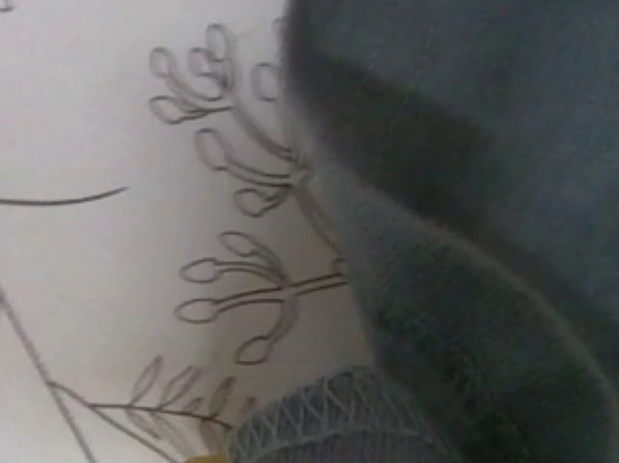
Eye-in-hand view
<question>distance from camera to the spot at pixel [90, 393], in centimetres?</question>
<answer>10.9 centimetres</answer>
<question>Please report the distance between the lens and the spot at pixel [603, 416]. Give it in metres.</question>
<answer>0.085 metres</answer>
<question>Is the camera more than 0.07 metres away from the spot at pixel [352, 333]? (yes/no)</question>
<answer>yes</answer>
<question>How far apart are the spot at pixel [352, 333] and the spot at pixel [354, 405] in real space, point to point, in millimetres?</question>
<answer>26 millimetres</answer>
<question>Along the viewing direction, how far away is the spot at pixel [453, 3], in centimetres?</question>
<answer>10.5 centimetres</answer>
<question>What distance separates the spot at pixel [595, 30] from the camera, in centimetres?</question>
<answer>10.6 centimetres</answer>
